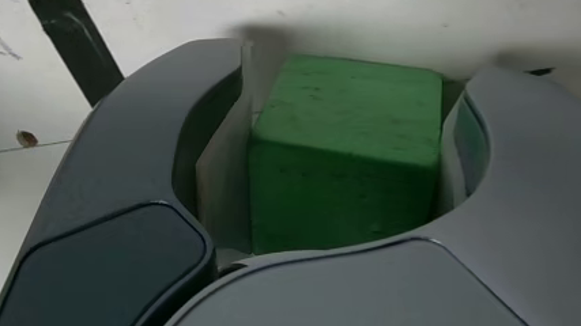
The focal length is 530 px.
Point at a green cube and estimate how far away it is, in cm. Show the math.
Position in the image: (346, 144)
Endpoints: (249, 153), (439, 159)
Apparent size = sqrt((439 - 249)^2 + (159 - 153)^2) = 190 px
Real size: about 3.8 cm
Distance = focal length * real size / apparent size = 530 * 3.8 / 190 = 10.6 cm
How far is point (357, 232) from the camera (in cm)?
11.3
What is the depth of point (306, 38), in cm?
13.8
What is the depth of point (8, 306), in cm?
6.5
